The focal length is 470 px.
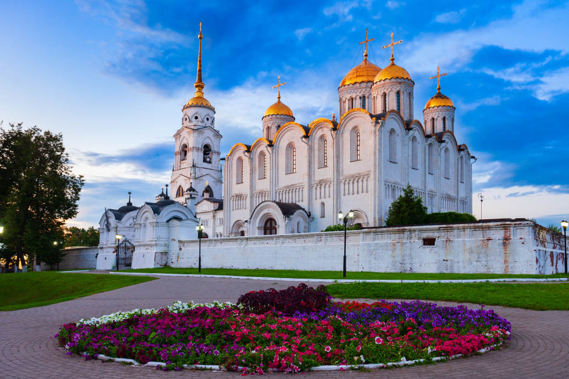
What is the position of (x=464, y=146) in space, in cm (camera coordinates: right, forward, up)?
(1957, 5023, 469)

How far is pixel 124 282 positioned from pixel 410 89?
31414 mm

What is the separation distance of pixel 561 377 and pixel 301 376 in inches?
123

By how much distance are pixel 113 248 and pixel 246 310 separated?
39460 millimetres

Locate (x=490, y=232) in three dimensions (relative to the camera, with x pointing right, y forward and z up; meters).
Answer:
(9.59, 21.44, -1.98)

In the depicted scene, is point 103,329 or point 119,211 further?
point 119,211

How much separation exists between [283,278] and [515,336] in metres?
14.9

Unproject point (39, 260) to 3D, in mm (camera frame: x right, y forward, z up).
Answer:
(-22069, 42748, -6445)

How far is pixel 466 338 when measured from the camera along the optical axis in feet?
22.6

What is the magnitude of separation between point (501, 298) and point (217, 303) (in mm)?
7874

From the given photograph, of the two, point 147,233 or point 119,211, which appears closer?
point 147,233

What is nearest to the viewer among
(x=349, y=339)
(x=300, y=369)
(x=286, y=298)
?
(x=300, y=369)

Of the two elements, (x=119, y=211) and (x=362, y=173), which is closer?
(x=362, y=173)

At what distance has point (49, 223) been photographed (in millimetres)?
41979

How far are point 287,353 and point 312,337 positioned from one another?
97cm

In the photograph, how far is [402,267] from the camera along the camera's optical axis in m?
24.0

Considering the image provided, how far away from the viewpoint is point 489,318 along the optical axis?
826 centimetres

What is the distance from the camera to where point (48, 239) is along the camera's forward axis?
134ft

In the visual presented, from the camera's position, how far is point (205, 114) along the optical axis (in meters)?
68.0

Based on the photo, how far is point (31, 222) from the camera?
40.7 meters

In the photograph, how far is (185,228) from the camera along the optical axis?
3685 centimetres

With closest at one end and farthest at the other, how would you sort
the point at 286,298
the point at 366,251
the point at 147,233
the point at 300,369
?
1. the point at 300,369
2. the point at 286,298
3. the point at 366,251
4. the point at 147,233

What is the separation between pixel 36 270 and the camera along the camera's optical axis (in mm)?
45192
